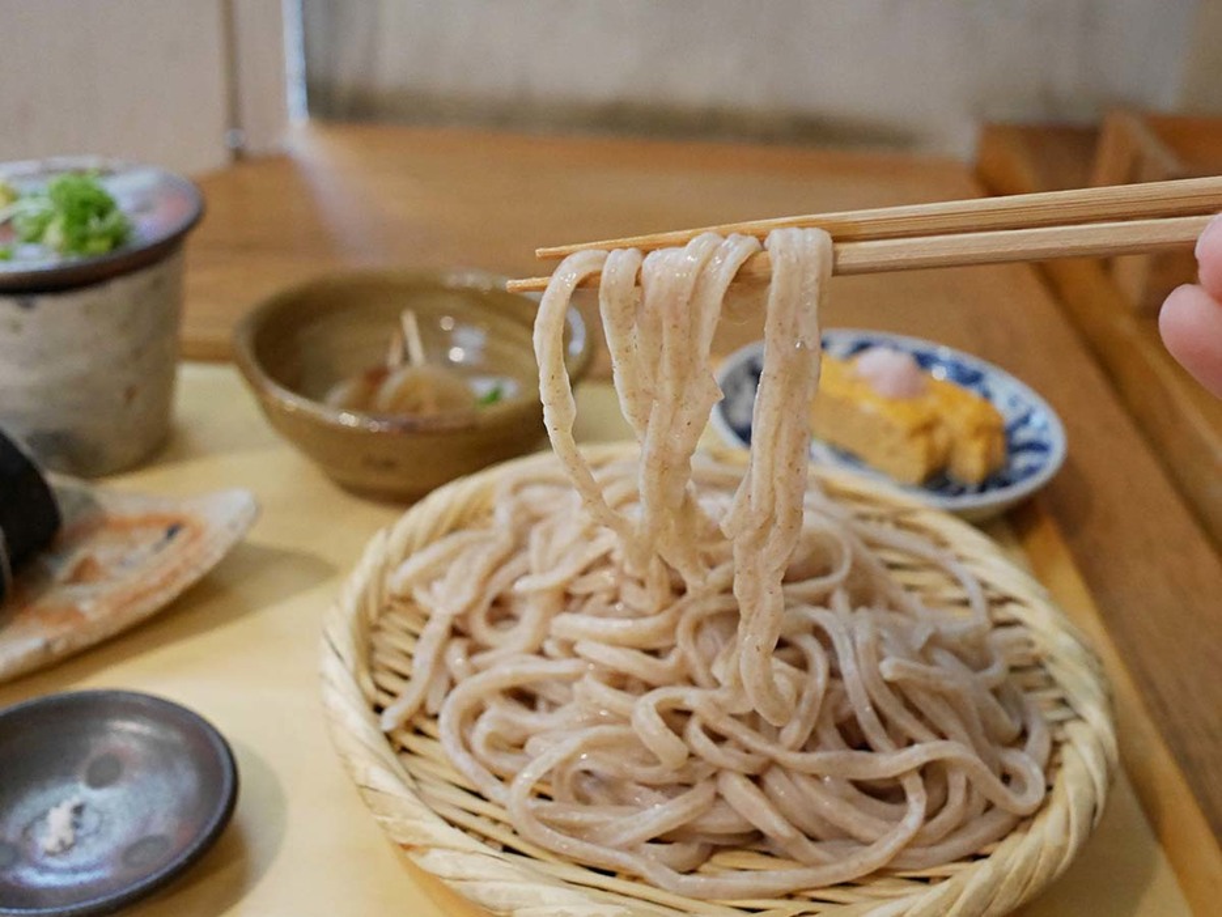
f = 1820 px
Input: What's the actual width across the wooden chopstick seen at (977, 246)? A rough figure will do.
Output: 6mm
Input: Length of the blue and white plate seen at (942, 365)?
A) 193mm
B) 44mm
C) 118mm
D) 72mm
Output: C) 118mm
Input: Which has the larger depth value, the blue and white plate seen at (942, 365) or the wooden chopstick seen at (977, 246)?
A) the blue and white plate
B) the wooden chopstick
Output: A) the blue and white plate
